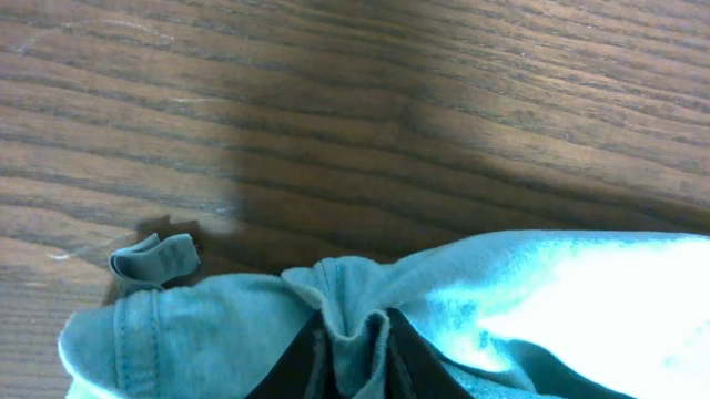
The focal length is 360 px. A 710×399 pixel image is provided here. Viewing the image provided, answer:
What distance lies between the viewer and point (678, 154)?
6.07 inches

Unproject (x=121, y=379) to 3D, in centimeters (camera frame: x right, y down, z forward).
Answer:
(-7.8, 5.9, 11.7)

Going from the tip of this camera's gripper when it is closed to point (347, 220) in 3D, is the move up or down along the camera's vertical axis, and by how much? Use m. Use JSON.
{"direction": "up", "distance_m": 0.026}

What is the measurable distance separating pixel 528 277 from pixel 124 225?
14.6 cm

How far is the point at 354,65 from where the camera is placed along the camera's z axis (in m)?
0.134

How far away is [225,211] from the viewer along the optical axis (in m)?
0.132

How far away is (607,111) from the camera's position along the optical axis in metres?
0.148

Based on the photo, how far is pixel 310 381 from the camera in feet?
0.199

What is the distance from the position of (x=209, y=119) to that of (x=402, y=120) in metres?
0.071

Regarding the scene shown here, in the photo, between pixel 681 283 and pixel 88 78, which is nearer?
pixel 88 78

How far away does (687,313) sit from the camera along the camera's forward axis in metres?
0.150

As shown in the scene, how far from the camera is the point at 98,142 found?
124 millimetres

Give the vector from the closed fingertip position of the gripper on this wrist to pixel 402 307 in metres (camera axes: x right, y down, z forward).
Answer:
(0.016, 0.002, 0.026)

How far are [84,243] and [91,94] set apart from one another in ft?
0.171

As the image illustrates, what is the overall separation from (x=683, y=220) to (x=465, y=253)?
10.9cm

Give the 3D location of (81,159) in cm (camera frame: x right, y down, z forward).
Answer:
(-9.6, -1.4, 12.4)

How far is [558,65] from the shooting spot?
0.472 feet

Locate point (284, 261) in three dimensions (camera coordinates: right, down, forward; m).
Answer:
(-0.028, 0.023, 0.136)

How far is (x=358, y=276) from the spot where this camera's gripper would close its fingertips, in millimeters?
30

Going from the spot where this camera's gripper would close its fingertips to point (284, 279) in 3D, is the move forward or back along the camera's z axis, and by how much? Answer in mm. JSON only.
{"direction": "forward", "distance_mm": 33}

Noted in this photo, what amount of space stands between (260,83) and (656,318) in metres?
0.184

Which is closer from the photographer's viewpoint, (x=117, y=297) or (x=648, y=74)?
(x=117, y=297)

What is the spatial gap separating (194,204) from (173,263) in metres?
0.022

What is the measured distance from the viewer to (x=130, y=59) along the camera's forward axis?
124mm
